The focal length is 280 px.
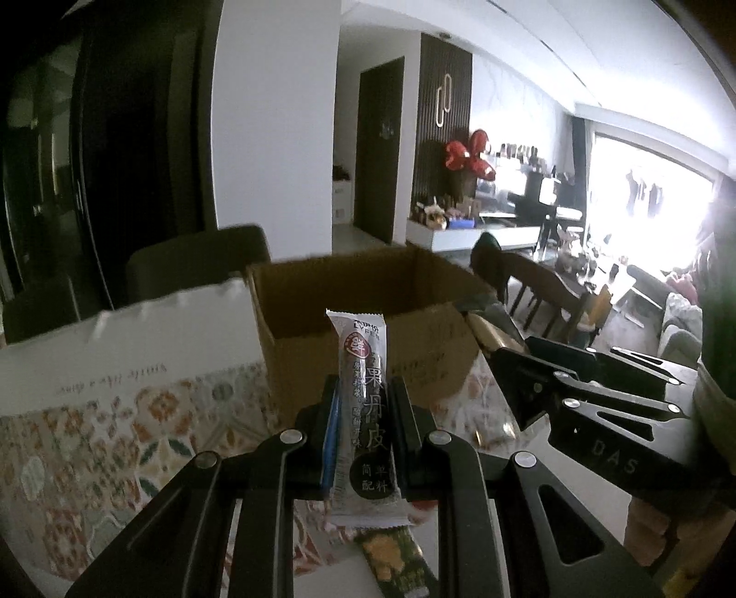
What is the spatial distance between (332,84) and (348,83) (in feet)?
8.55

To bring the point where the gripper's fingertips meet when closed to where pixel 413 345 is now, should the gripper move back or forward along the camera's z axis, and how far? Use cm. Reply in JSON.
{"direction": "forward", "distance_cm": 12.2}

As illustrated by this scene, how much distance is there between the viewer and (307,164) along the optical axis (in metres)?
1.24

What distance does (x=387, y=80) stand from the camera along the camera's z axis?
224.6 cm

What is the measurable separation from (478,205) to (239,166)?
7.645 feet

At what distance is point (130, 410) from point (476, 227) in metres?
2.85

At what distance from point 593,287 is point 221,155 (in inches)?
92.75

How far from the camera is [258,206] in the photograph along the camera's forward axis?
1.23 meters

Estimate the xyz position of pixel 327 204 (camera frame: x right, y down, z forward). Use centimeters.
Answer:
(-19.4, -56.8, 140.9)

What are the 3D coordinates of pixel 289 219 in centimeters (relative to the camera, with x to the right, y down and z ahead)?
(-38.0, -47.4, 134.6)

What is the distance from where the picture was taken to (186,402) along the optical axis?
0.31 m

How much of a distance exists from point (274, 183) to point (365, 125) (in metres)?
2.40

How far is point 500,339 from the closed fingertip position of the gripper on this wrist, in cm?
8.9

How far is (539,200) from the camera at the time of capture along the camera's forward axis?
9.830 ft

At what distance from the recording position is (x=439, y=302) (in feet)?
1.21

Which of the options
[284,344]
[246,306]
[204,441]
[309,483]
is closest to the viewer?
[309,483]

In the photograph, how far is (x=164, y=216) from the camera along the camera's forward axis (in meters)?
1.14

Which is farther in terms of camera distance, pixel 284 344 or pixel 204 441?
pixel 204 441

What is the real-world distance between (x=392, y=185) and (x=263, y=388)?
9.281 feet

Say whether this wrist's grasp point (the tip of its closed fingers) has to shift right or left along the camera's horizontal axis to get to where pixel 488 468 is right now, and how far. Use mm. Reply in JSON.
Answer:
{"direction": "right", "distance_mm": 36}

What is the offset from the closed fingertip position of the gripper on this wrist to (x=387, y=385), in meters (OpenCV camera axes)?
(0.010, -0.004, -0.015)

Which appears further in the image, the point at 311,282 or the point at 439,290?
the point at 439,290

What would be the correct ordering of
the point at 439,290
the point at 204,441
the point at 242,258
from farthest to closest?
the point at 242,258 → the point at 439,290 → the point at 204,441

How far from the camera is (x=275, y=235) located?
1.35 metres

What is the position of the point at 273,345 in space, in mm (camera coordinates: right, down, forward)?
(-65, 23, 192)

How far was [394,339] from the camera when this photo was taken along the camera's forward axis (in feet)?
0.78

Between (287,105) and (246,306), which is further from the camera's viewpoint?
(287,105)
